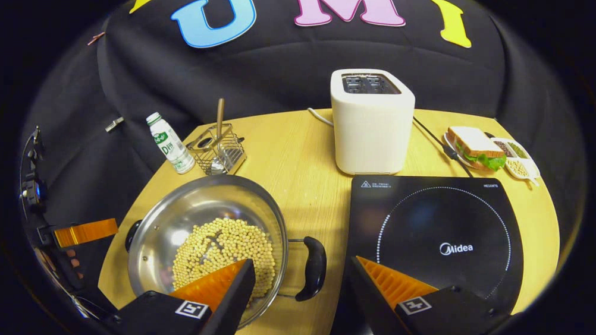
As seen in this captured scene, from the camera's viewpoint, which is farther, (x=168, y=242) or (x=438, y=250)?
(x=168, y=242)

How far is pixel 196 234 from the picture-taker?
0.281 m

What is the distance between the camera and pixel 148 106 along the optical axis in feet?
1.961

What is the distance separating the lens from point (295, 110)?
0.735 metres

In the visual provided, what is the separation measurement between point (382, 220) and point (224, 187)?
9.49 inches

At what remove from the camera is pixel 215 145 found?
35.1 cm

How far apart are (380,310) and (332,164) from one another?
0.339 metres

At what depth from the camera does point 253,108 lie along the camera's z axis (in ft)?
2.409

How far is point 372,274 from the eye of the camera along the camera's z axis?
105 mm

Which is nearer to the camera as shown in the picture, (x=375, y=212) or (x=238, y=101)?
(x=375, y=212)

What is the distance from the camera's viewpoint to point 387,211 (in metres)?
0.226

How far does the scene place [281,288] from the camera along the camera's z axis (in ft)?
0.679

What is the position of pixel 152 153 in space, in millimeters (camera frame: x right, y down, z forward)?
(-713, -93, 747)

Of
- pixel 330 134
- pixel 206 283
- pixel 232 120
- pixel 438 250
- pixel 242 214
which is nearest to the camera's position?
pixel 206 283

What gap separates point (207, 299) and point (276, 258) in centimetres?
17.2

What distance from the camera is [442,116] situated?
44.3 cm

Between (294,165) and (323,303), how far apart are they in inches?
11.95

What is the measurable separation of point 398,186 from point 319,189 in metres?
0.140

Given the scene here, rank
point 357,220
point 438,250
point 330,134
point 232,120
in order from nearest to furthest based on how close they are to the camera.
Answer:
point 438,250 < point 357,220 < point 330,134 < point 232,120

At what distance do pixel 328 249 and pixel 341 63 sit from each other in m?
0.638

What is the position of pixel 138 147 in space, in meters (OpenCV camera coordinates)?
(-0.778, -0.129, 0.694)

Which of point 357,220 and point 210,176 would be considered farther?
point 210,176

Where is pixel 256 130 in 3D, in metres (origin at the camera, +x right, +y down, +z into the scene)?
(-0.126, -0.128, 0.572)
